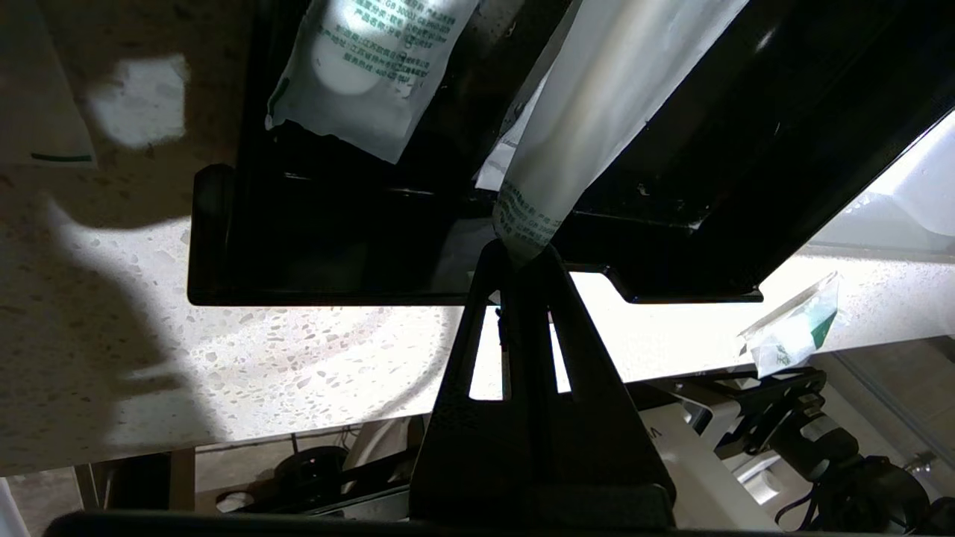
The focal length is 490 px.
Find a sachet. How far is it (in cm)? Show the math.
Position in the image: (365, 66)
Endpoints: (298, 32), (435, 90)
Span in pixels = sqrt((435 - 298)^2 + (90 - 32)^2) = 149 px
Actual span: about 3.3 cm
Distance = focal length * actual span / span in pixels = 490 * 3.3 / 149 = 10.9 cm
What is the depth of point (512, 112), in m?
0.14
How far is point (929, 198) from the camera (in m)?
0.52
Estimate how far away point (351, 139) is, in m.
0.12
